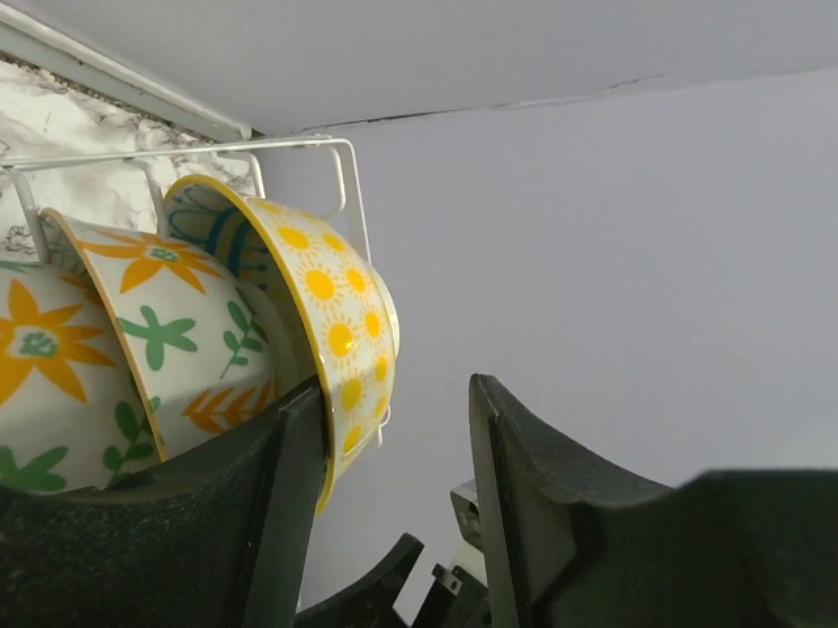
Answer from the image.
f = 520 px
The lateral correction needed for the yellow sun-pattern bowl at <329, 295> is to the left.
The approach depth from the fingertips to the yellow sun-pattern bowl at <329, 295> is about 0.017 m.
